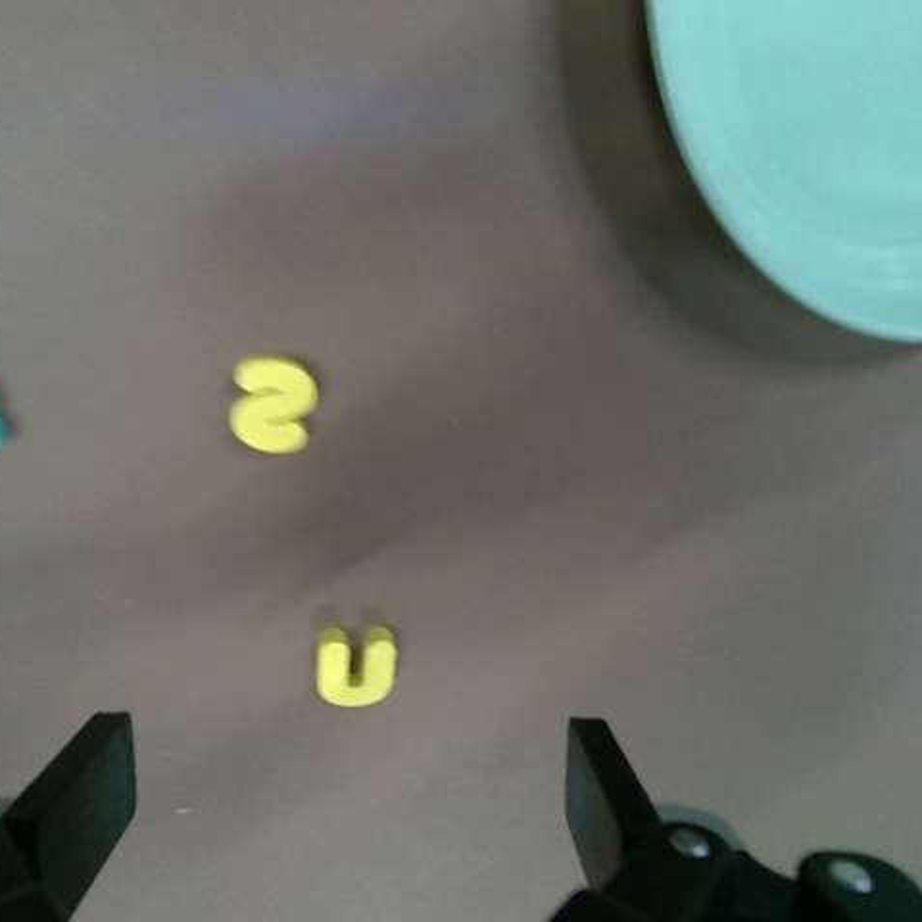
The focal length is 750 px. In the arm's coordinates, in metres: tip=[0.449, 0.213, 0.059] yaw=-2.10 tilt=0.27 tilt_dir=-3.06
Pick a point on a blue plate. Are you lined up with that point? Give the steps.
Blue plate: pixel (844, 125)
Going straight down, the gripper lands at: (333, 590)
Error right in the image ~ 0.143 m
Error up in the image ~ 0.129 m
Image right, in the arm's axes = (cos(yaw), sin(yaw)) = (cos(-2.10), sin(-2.10)) = (-0.505, -0.863)
Image up, in the arm's axes = (-sin(yaw), cos(yaw)) = (0.863, -0.505)
Move = error right * image right + error up * image up = 0.143 * (-0.505, -0.863) + 0.129 * (0.863, -0.505) = (0.039, -0.189) m
Goal = tip + move = (0.449, 0.213) + (0.039, -0.189) = (0.488, 0.024) m
Length of the move = sqrt(0.039**2 + (-0.189)**2) = 0.193 m
Lined up (within 0.02 m)? 0.193 >= 0.02, so no
